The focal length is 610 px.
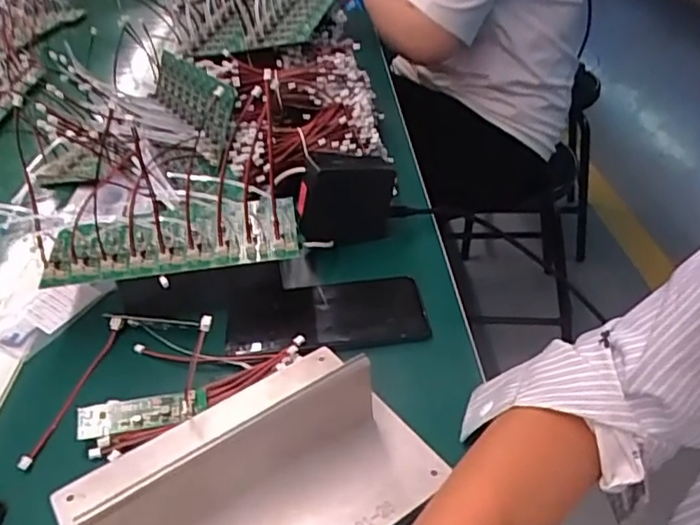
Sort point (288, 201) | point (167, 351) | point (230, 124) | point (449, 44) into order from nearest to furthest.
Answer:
1. point (167, 351)
2. point (288, 201)
3. point (230, 124)
4. point (449, 44)

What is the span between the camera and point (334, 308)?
484 millimetres

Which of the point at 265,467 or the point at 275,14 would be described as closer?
the point at 265,467

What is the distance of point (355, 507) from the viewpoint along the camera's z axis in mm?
349

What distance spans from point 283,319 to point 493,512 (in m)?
0.23

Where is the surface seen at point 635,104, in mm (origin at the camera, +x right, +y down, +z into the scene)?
(1125, -626, 2423)

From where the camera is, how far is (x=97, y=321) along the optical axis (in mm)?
487

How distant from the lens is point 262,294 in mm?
503

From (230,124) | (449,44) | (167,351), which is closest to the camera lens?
(167,351)

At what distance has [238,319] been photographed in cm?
49.2

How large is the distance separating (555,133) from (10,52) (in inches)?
35.27

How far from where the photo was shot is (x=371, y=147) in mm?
615

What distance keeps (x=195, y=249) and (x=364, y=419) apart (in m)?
0.19

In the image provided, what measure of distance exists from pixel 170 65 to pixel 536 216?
3.241 ft

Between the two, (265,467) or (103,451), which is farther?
(103,451)

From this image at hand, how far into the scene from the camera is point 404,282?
50.5cm

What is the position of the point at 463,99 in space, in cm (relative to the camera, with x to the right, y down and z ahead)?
(18.7, -26.7, 100.3)

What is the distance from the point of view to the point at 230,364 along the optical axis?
0.45 meters

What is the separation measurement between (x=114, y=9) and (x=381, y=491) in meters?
1.11

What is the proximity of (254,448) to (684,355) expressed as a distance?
22.9 centimetres

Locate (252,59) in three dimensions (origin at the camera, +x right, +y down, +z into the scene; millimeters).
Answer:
(-107, -221, 663)

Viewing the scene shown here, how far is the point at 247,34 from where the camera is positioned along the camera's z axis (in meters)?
0.67

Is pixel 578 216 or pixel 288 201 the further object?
pixel 578 216
